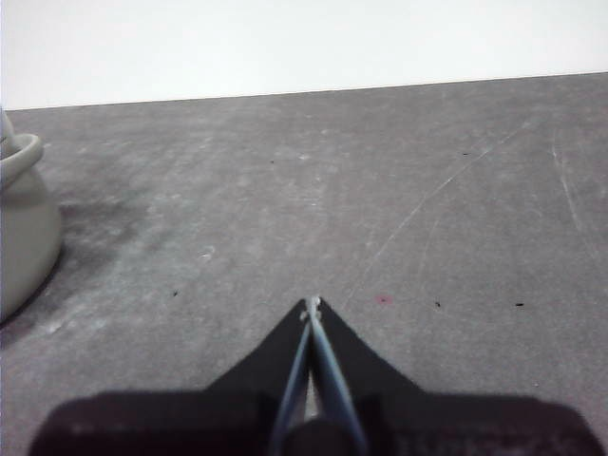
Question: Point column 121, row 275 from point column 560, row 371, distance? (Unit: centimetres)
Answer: approximately 32.2 centimetres

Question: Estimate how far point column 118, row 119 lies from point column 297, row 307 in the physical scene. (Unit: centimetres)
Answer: approximately 71.8 centimetres

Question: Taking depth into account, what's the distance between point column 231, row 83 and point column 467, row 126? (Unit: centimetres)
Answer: approximately 42.8 centimetres

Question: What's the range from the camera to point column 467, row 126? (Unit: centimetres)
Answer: approximately 55.0 centimetres

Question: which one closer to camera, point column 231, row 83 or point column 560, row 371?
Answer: point column 560, row 371

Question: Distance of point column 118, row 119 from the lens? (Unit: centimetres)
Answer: approximately 72.8 centimetres

